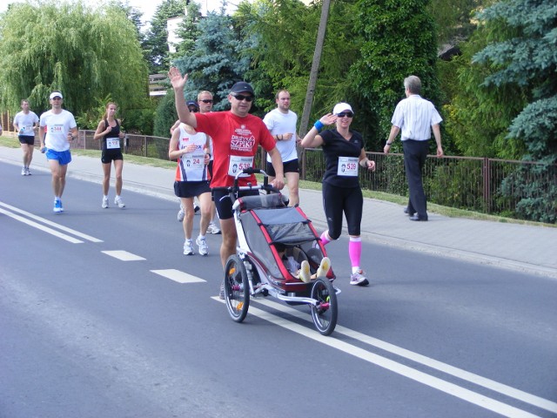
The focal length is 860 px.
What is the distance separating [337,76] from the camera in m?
28.8

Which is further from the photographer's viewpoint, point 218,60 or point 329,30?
point 218,60

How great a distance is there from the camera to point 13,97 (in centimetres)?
4188

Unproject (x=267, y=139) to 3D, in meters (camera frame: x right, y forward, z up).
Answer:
(-0.10, 7.88, 0.63)

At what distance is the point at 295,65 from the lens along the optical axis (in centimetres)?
3052

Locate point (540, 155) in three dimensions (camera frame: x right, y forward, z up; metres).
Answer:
(5.03, 16.55, 1.03)

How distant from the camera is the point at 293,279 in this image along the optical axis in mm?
6863

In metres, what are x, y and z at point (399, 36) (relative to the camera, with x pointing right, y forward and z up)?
(3.44, 24.64, 4.93)

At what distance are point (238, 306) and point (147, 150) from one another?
87.6 ft

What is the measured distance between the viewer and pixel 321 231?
13.4 meters

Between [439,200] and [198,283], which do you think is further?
[439,200]

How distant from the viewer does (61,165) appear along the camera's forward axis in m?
15.0

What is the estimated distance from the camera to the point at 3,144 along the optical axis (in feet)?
129

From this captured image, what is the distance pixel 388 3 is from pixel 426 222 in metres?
12.5

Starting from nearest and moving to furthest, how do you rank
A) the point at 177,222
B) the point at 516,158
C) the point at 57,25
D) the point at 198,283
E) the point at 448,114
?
the point at 198,283
the point at 177,222
the point at 516,158
the point at 448,114
the point at 57,25

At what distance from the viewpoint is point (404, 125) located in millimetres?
13625

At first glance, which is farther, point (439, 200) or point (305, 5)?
point (305, 5)

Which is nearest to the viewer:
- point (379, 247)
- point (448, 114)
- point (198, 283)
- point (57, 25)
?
point (198, 283)

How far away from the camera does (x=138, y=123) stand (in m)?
48.8

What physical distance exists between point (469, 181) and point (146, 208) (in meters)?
6.80

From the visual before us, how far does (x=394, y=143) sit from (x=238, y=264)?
1780cm

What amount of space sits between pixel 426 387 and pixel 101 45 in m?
40.0

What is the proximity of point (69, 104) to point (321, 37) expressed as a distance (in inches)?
940
